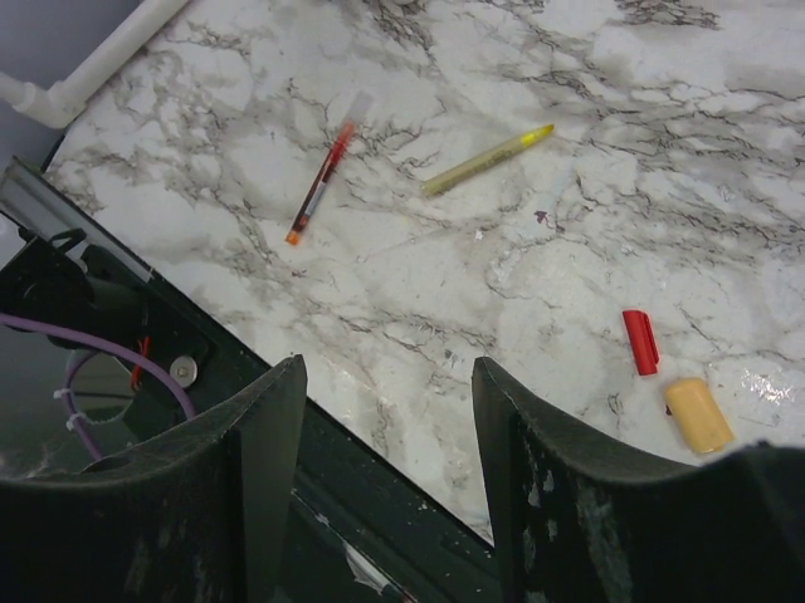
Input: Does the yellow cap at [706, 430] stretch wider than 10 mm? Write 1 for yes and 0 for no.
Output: 1
